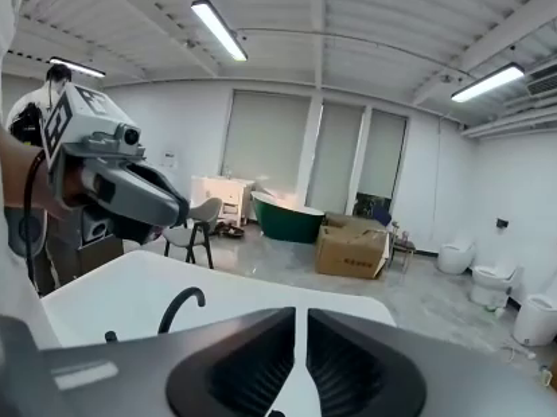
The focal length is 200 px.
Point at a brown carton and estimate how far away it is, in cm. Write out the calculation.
Pixel: (351, 248)
Opposite edges: (317, 243), (389, 251)
Apparent size = √((389 - 317)² + (251 - 243)²) = 72 px
Actual size ≈ 88.0 cm
Distance = focal length × actual size / apparent size = 200 × 88.0 / 72 = 244.4 cm
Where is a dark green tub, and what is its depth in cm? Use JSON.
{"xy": [291, 217], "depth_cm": 330.6}
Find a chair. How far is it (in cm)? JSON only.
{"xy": [199, 228], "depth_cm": 168.7}
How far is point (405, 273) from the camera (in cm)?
279.4
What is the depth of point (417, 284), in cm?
249.5
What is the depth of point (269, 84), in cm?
357.5
